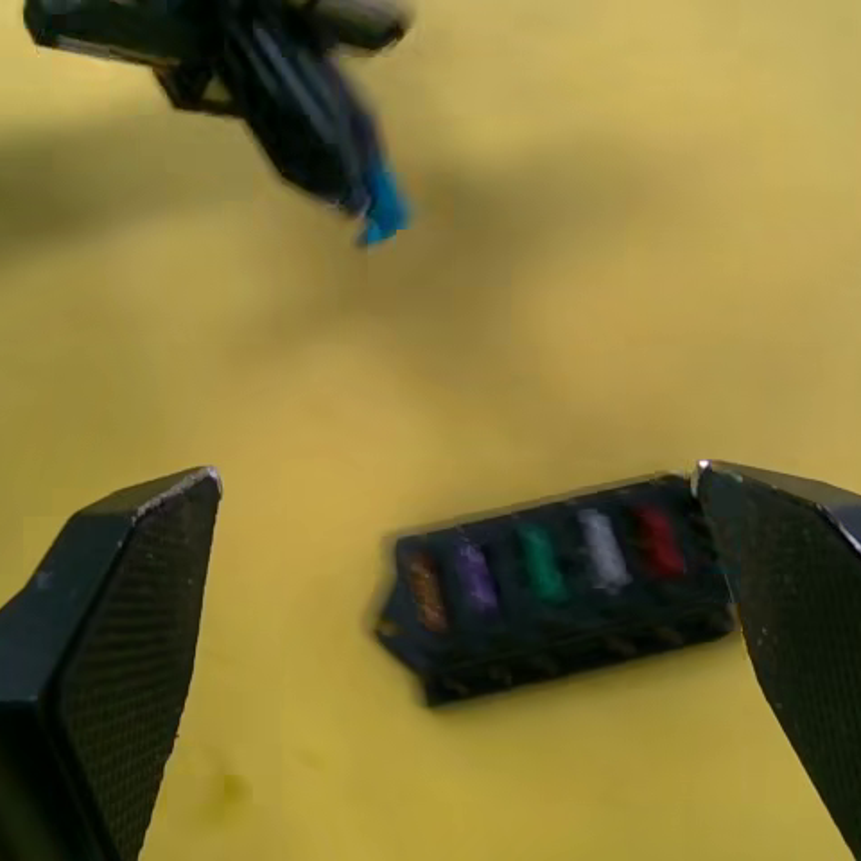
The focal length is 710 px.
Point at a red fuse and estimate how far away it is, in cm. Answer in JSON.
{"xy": [666, 556], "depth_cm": 18.4}
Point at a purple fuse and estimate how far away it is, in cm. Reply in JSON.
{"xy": [470, 560], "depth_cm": 18.8}
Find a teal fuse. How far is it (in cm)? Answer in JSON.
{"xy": [546, 574], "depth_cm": 18.4}
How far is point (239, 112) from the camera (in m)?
0.207
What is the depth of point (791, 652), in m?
0.081
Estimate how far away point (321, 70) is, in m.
0.204
